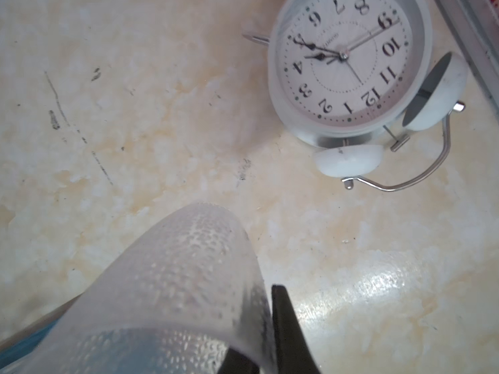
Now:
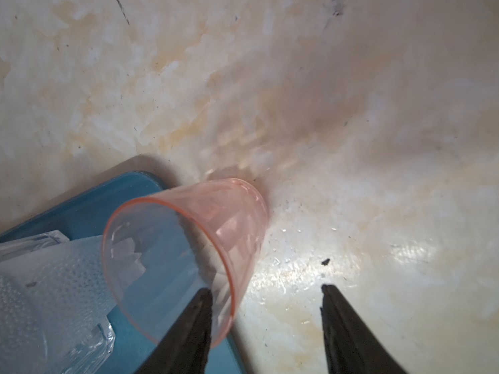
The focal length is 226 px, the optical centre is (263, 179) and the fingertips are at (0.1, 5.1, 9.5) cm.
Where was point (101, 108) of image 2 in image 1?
[92, 240]
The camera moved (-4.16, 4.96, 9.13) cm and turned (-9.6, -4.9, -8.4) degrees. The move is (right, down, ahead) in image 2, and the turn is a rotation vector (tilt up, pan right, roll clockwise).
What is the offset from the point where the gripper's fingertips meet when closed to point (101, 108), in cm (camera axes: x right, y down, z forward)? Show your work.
Match in image 1: (92, 240)
Lens distortion: small, but non-square pixels can throw off triangulation
Depth ≈ 19.7 cm
Right of the camera ≈ -14.2 cm
Down from the camera ≈ -5.8 cm
From the fingertips = (right, down, depth) - fingertips = (-14.2, -5.8, 19.7) - (0.1, 5.1, 9.5) = (-14.3, -10.9, 10.2) cm
Would closing now pinch that exact spot? no
